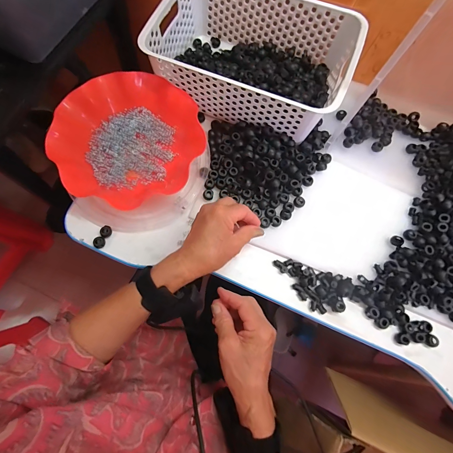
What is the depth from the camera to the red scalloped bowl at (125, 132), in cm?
44.2
